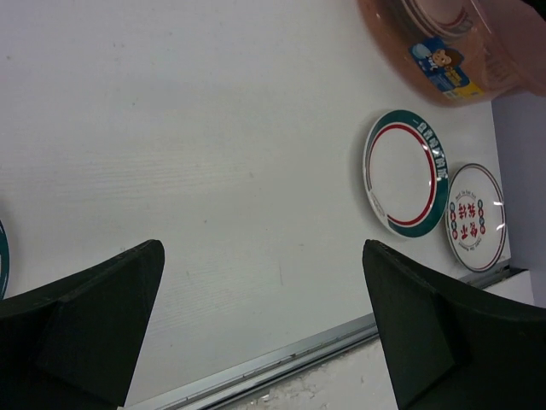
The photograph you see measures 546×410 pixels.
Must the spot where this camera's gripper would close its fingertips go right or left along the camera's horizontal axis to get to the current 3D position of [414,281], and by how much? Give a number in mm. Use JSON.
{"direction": "right", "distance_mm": 46}

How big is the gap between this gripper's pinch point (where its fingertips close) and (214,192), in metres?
0.22

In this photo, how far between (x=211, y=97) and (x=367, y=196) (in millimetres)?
256

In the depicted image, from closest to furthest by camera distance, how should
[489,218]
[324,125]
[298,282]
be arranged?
1. [298,282]
2. [324,125]
3. [489,218]

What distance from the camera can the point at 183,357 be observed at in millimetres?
334

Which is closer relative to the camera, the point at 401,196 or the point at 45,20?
the point at 45,20

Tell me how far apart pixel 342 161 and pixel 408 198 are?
14.1 cm

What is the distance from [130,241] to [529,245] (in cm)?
79.2

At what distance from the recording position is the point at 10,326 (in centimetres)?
6.4

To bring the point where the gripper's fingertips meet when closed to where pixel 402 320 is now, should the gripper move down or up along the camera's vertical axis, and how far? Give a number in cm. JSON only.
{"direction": "down", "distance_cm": 1.9}

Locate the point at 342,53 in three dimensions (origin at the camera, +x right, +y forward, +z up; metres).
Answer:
(0.095, 0.471, 0.222)

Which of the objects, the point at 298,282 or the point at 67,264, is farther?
the point at 298,282

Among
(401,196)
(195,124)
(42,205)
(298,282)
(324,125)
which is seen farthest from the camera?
(401,196)

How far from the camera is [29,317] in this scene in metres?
0.07

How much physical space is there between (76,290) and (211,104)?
1.020ft

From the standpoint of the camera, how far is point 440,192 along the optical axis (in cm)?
55.4

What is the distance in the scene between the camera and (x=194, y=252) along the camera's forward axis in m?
0.35

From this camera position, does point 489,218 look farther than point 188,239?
Yes

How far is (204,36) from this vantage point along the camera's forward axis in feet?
1.20

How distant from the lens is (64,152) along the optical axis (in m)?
0.29

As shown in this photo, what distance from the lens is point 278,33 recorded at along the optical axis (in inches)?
16.39

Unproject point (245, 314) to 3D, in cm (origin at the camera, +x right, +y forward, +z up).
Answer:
(-3.4, 37.2, -11.7)

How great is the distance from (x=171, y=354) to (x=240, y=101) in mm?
281

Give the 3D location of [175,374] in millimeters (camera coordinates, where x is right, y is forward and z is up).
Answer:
(-100, 329, -164)

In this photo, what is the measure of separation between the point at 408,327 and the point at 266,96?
352 mm

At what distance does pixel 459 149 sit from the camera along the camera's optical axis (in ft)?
2.02

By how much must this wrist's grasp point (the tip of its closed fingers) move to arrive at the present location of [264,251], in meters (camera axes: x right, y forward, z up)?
(-0.006, 0.240, -0.032)
